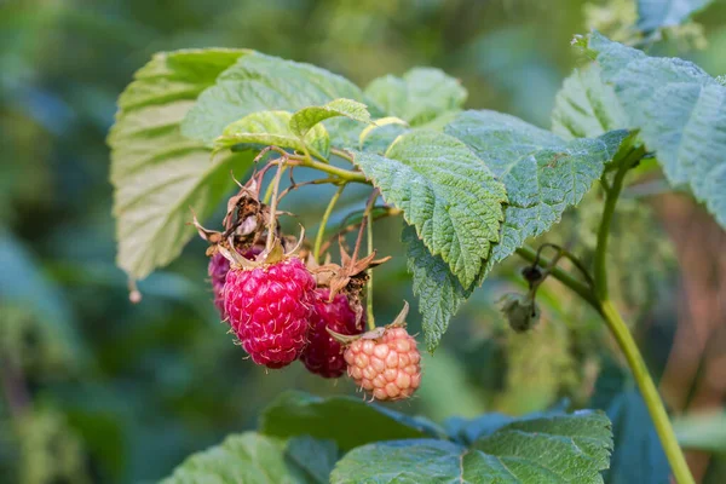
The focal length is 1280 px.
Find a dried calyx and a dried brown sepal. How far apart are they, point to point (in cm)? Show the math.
Dried calyx: at (347, 276), depth ≈ 24.4 cm
Dried brown sepal: at (265, 254), depth ≈ 24.2 cm
Offset in the image plane ≈ 1.6 cm
Depth offset = 24.4 − 24.2 = 0.2 cm
Distance = √(offset in the image plane² + depth offset²) = √(1.6² + 0.2²) = 1.6 cm
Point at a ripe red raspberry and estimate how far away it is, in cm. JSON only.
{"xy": [270, 310], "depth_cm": 23.6}
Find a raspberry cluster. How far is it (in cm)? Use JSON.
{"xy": [303, 303], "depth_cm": 24.0}
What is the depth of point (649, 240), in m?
0.381
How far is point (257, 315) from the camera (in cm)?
23.7
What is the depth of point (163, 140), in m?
0.296
